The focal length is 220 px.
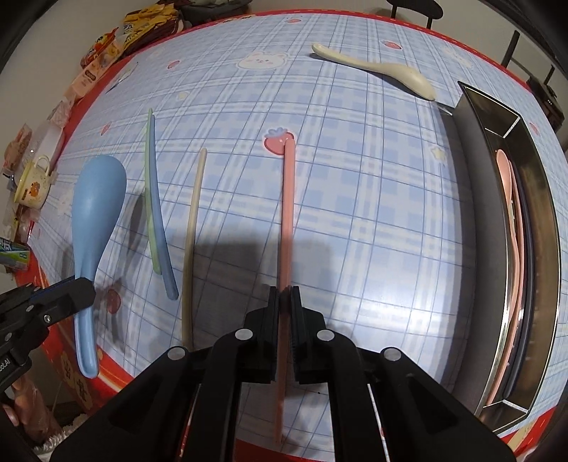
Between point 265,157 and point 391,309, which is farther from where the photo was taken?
point 265,157

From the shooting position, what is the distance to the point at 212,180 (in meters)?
0.163

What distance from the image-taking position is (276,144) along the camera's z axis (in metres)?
0.162

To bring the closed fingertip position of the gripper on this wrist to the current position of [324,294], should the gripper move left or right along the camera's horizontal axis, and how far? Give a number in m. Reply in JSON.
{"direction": "right", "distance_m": 0.024}

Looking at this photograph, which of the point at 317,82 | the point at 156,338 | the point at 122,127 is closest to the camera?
the point at 156,338

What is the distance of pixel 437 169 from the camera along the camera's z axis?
0.441 feet

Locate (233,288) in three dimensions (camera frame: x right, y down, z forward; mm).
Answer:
(-32, 34, 138)

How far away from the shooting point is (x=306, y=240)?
13.8 cm

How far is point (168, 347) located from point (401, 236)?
185 mm

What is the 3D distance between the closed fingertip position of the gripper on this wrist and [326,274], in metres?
0.029

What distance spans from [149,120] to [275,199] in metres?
0.213

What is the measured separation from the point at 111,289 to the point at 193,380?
0.160 meters

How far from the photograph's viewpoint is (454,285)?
112mm

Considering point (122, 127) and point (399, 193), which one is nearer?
point (399, 193)

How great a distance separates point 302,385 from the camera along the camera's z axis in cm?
11.4

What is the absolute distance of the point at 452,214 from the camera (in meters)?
0.124

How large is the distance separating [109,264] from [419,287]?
0.859ft

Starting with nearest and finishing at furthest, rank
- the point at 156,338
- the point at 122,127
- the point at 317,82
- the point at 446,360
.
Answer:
1. the point at 446,360
2. the point at 156,338
3. the point at 317,82
4. the point at 122,127

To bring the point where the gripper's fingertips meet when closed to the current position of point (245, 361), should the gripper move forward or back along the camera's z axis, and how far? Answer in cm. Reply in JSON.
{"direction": "back", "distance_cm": 6.0}

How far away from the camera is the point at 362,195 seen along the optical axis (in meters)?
0.140

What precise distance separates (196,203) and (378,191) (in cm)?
13.4

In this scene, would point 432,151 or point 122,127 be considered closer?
point 432,151

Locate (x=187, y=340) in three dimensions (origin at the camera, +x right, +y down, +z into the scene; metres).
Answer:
(-0.067, 0.074, 0.132)

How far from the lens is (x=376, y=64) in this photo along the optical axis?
0.533 ft

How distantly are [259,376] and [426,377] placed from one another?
0.059 m

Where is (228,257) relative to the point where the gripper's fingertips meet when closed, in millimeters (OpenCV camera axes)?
(-38, -22, 15)

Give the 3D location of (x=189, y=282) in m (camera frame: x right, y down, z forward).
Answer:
(-0.066, 0.033, 0.143)
